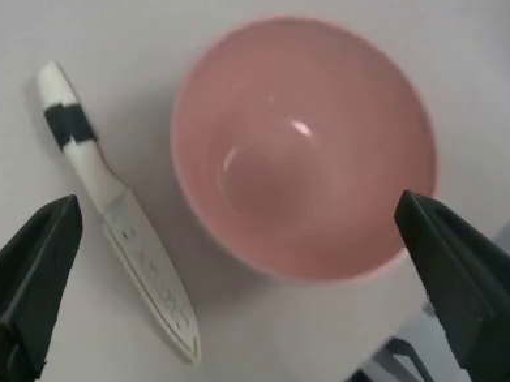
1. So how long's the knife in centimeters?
20.6 cm
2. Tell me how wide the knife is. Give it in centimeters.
2.6 cm
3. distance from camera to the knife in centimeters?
26.0 cm
